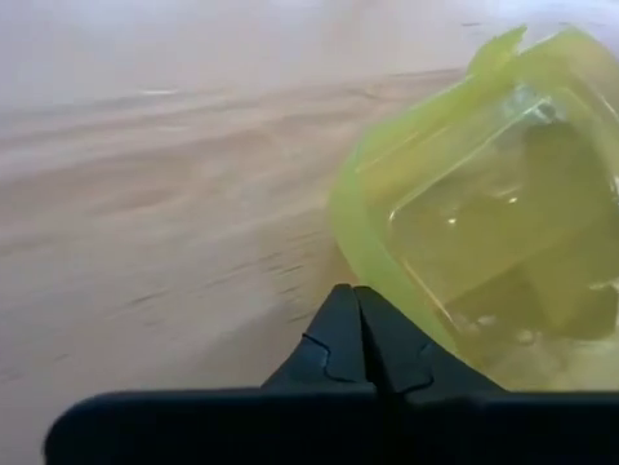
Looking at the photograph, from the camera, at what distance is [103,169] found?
0.111m

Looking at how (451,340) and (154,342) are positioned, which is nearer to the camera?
(154,342)

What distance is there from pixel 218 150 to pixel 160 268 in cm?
4.0

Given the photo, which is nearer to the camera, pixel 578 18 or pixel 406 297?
pixel 406 297

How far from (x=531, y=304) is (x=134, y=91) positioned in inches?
6.18

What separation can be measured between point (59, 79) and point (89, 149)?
21mm

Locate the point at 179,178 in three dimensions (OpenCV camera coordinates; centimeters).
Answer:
(-3.6, -1.5, 11.9)

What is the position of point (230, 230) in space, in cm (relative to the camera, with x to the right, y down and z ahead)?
(-2.3, -0.1, 12.1)

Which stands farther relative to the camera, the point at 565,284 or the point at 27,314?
the point at 565,284

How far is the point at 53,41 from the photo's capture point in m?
0.115

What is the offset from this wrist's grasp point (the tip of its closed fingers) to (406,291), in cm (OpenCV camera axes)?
(1.8, -0.1, 2.7)

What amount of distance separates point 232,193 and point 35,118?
5.3 cm

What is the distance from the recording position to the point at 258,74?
142 millimetres

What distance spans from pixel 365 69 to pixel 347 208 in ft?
0.210

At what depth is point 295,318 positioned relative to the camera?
12.1 centimetres

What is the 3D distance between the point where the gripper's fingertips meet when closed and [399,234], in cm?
4.4

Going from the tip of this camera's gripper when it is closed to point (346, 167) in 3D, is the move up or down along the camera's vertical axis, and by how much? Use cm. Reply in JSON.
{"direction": "up", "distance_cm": 4.3}

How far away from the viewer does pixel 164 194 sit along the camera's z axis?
0.116 meters

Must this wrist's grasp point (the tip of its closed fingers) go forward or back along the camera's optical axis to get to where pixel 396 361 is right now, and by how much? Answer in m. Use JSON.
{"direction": "back", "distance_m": 0.041}

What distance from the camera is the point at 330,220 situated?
0.137 metres

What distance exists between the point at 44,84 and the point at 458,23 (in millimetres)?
188

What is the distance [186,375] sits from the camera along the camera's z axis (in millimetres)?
104

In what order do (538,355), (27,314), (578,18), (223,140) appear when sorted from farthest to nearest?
(578,18), (538,355), (223,140), (27,314)

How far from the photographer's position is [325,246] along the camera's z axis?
0.436ft

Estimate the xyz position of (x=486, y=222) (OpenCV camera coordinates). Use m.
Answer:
(0.070, -0.004, 0.162)

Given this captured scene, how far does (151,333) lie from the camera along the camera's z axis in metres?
0.103

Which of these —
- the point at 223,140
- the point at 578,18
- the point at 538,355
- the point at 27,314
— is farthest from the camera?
the point at 578,18
